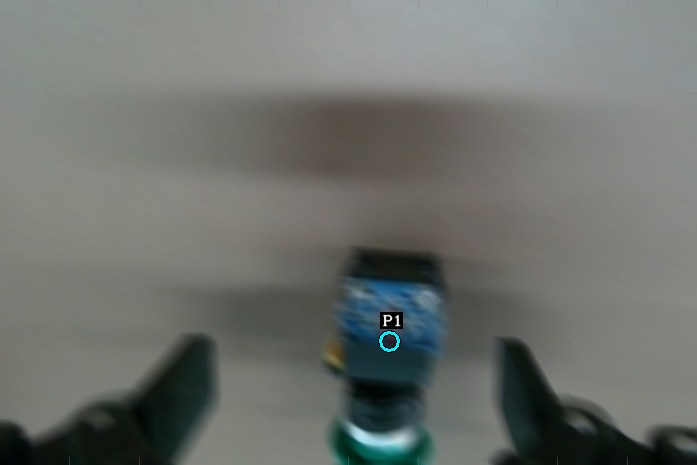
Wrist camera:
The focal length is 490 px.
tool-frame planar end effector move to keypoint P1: 10 mm right, then 4 mm up
